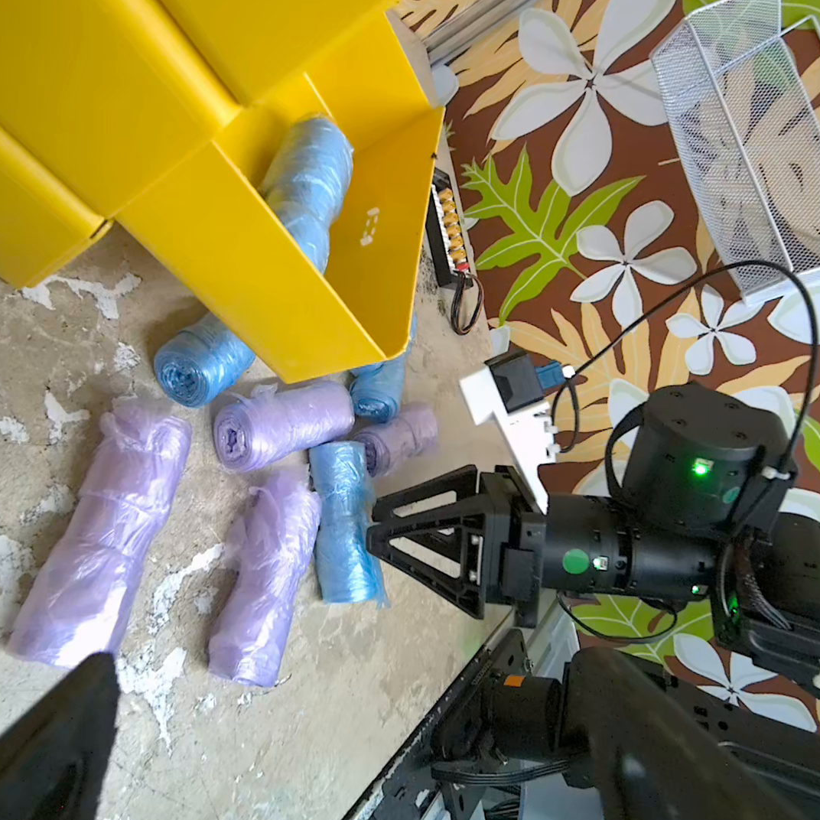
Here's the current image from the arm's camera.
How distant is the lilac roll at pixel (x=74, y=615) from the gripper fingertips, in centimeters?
About 14.7 centimeters

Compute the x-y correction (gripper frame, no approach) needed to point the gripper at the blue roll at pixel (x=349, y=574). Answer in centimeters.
0.5 centimeters to the left, 16.1 centimeters down

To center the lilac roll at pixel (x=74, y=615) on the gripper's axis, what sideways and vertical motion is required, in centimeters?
10.6 centimeters to the left, 7.0 centimeters down

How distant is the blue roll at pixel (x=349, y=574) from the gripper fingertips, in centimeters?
About 24.4 centimeters

